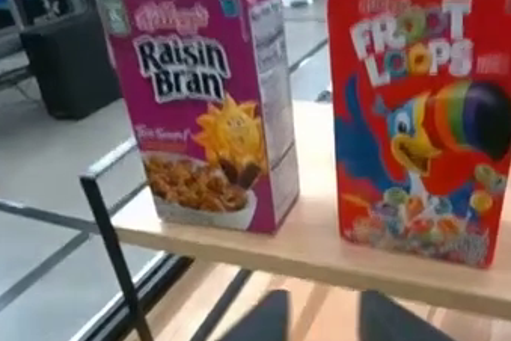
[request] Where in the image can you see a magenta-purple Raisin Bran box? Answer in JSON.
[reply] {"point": [202, 92]}
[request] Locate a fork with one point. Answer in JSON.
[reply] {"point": null}
